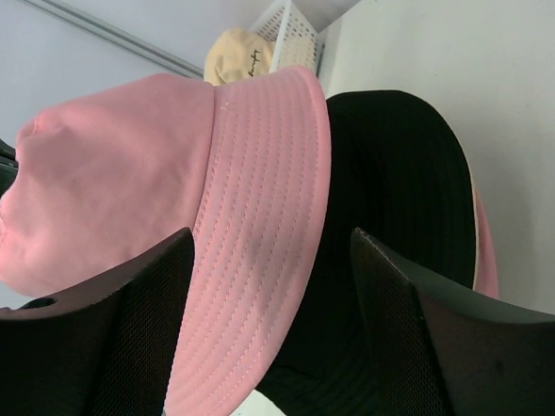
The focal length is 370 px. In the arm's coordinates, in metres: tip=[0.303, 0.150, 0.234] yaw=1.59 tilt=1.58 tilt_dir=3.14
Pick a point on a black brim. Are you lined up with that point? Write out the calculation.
Black brim: pixel (400, 180)
Where the gripper would land if it went straight down: (316, 249)
Error right in the picture ~ 0.015 m
Error up in the picture ~ 0.055 m
Picture right, in the arm's axes = (cos(yaw), sin(yaw)) = (cos(1.59), sin(1.59)) = (-0.019, 1.000)
Picture up, in the arm's axes = (-sin(yaw), cos(yaw)) = (-1.000, -0.019)
Move = error right * picture right + error up * picture up = 0.015 * (-0.019, 1.000) + 0.055 * (-1.000, -0.019) = (-0.055, 0.014) m
New position = tip + move = (0.303, 0.150) + (-0.055, 0.014) = (0.248, 0.164) m
Distance to move = sqrt((-0.055)**2 + 0.014**2) = 0.057 m
Lined up (within 0.02 m)? 0.057 >= 0.02, so no
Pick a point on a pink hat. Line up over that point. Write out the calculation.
Pink hat: pixel (135, 162)
Where the gripper would land if it went straight down: (316, 249)
Error right in the picture ~ -0.044 m
Error up in the picture ~ 0.049 m
Picture right, in the arm's axes = (cos(yaw), sin(yaw)) = (cos(1.59), sin(1.59)) = (-0.019, 1.000)
Picture up, in the arm's axes = (-sin(yaw), cos(yaw)) = (-1.000, -0.019)
Move = error right * picture right + error up * picture up = -0.044 * (-0.019, 1.000) + 0.049 * (-1.000, -0.019) = (-0.048, -0.045) m
New position = tip + move = (0.303, 0.150) + (-0.048, -0.045) = (0.255, 0.105) m
Distance to move = sqrt((-0.048)**2 + (-0.045)**2) = 0.066 m
Already lined up (within 0.02 m)? 0.066 >= 0.02, so no
